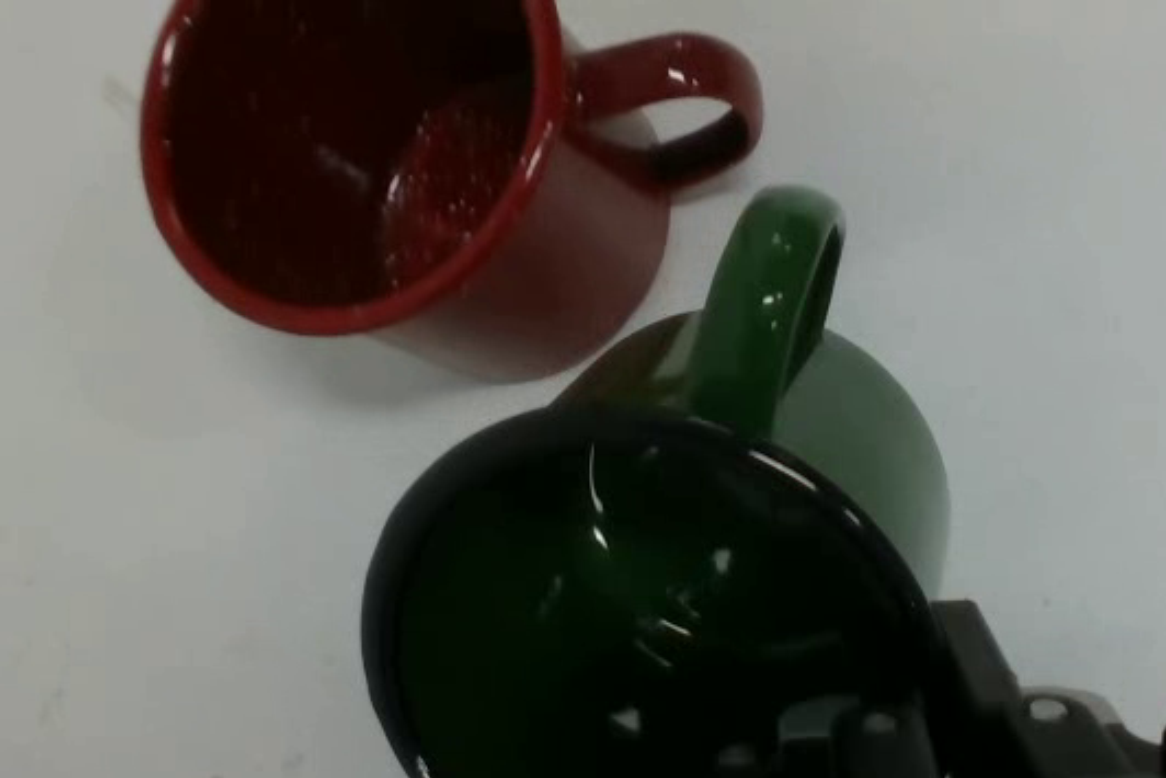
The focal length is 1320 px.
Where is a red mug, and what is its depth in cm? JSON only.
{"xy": [446, 176], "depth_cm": 37.0}
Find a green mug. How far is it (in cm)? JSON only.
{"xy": [566, 630], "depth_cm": 23.0}
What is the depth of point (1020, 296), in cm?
32.6
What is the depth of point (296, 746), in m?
0.376
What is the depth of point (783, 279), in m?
0.187
